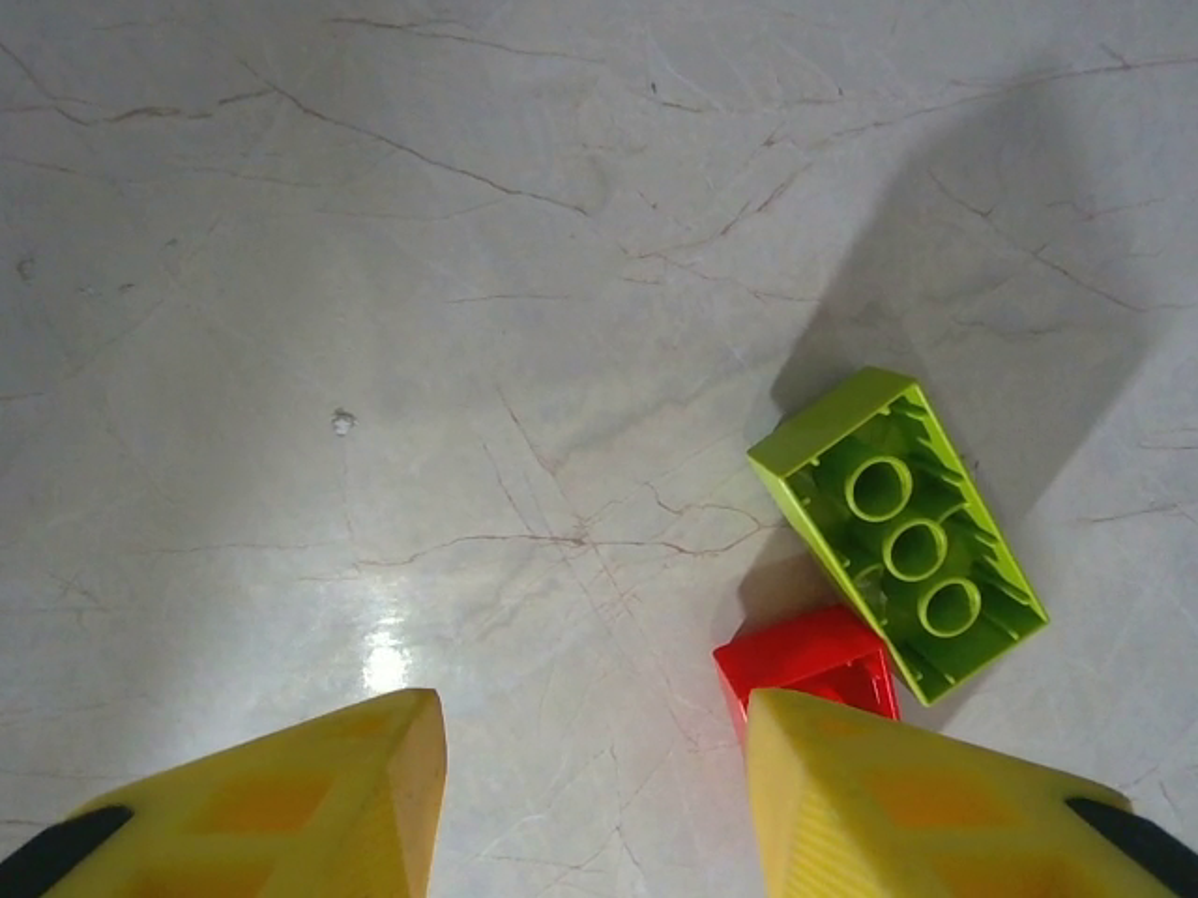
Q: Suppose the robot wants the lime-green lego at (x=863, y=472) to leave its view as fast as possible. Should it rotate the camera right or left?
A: Left.
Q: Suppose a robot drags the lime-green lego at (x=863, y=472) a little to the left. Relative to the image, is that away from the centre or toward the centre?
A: Toward the centre.
